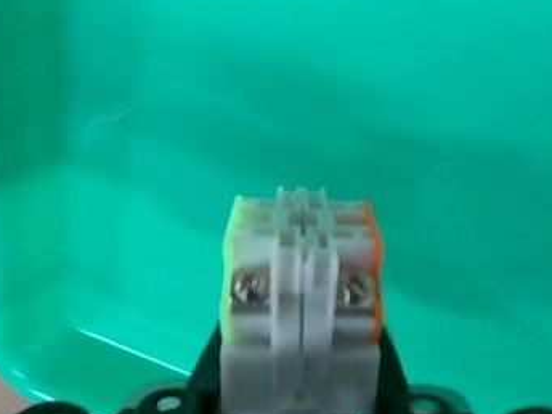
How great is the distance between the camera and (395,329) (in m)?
0.222

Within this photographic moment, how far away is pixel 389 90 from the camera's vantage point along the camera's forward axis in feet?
0.557

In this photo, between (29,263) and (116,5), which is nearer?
(116,5)

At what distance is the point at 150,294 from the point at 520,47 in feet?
0.554

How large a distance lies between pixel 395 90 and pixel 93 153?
10.8 cm

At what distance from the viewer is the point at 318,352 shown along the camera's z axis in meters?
0.122

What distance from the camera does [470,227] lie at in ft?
0.613

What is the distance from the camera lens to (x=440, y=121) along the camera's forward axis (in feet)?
0.558

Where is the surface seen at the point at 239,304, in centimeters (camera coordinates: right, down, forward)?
(-0.7, 1.8, 12.4)

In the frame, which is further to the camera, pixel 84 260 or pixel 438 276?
pixel 84 260

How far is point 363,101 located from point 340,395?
3.31 inches

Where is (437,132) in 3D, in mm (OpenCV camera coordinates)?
(46, -21, 172)

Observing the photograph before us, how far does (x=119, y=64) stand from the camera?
7.65 inches

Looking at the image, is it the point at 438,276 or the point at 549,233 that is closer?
the point at 549,233

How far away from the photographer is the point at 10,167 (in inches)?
8.53

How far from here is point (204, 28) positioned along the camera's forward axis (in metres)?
0.177

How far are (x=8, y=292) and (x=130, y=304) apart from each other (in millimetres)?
45

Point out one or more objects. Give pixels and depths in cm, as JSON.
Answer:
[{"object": "green tray", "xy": [0, 284], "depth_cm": 24.7}]
